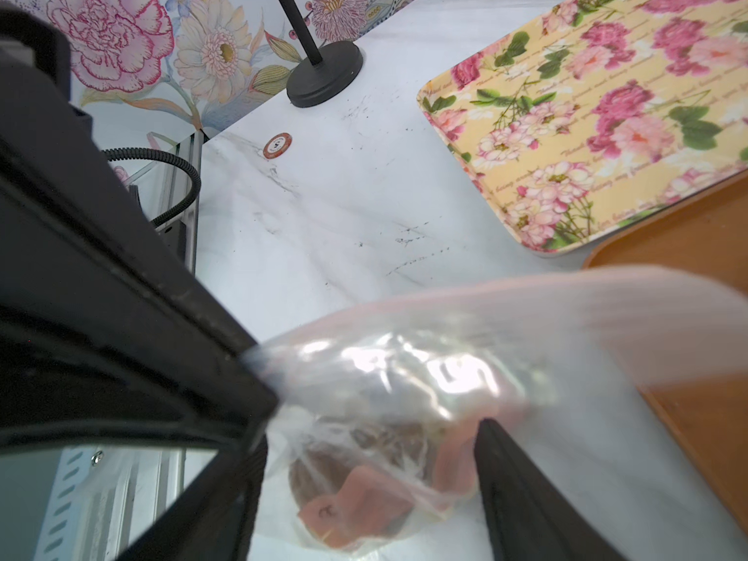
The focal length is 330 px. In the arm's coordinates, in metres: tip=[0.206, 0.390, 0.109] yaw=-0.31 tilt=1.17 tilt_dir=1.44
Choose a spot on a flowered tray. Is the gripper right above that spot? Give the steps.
Flowered tray: pixel (667, 78)
Spot straight below the gripper: (443, 481)
Offset right in the picture ≈ 0.187 m
Offset up in the picture ≈ 0.212 m
Picture right, in the arm's axes = (cos(yaw), sin(yaw)) = (cos(-0.31), sin(-0.31)) = (0.952, -0.305)
Picture up, in the arm's axes = (-sin(yaw), cos(yaw)) = (0.305, 0.952)
Move = offset right × picture right + offset up × picture up = 0.187 × (0.952, -0.305) + 0.212 × (0.305, 0.952) = (0.243, 0.145) m
Goal = tip + move = (0.206, 0.390) + (0.243, 0.145) = (0.449, 0.535) m
Length of the move = √(0.243² + 0.145²) = 0.283 m
Lined up (within 0.02 m)? 0.283 ≥ 0.02, so no
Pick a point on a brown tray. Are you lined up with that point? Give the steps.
Brown tray: pixel (716, 237)
Spot straight below the gripper: (443, 481)
Offset right in the picture ≈ 0.154 m
Offset up in the picture ≈ 0.092 m
Picture right, in the arm's axes = (cos(yaw), sin(yaw)) = (cos(-0.31), sin(-0.31)) = (0.952, -0.305)
Picture up, in the arm's axes = (-sin(yaw), cos(yaw)) = (0.305, 0.952)
Move = offset right × picture right + offset up × picture up = 0.154 × (0.952, -0.305) + 0.092 × (0.305, 0.952) = (0.175, 0.041) m
Goal = tip + move = (0.206, 0.390) + (0.175, 0.041) = (0.381, 0.431) m
Length of the move = √(0.175² + 0.041²) = 0.180 m
Lined up (within 0.02 m)? 0.180 ≥ 0.02, so no
